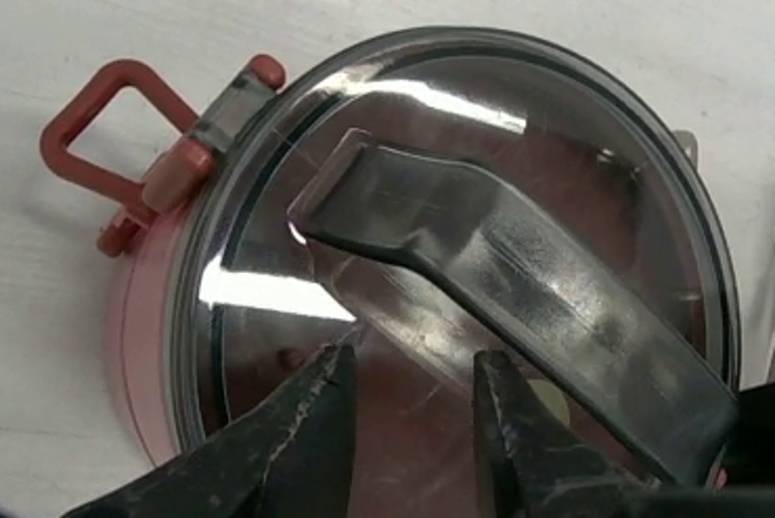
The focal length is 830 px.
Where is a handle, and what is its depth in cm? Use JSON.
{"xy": [438, 219], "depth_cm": 16.3}
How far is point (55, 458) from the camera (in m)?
0.276
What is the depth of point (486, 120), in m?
0.193
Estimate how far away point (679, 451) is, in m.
0.178
